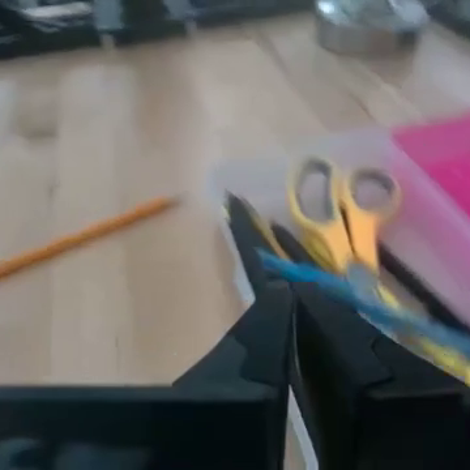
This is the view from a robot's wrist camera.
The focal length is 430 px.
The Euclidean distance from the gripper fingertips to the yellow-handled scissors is 16.0 cm.
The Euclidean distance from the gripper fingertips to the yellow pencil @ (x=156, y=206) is 22.2 cm.
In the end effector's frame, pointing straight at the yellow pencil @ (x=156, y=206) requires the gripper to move down.
